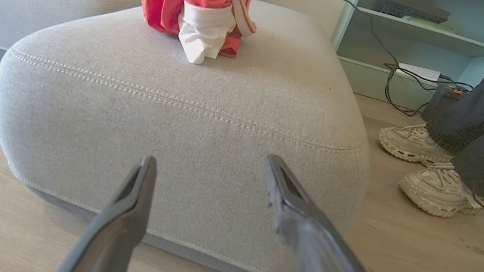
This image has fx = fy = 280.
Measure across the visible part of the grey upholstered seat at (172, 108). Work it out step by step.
Physical size ≈ 50.7 cm
Edges: (11, 48), (366, 182)
Apparent size = √((366 - 11)² + (182 - 48)²) = 379 px
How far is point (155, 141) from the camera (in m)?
0.34
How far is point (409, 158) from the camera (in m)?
0.98
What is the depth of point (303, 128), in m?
0.33
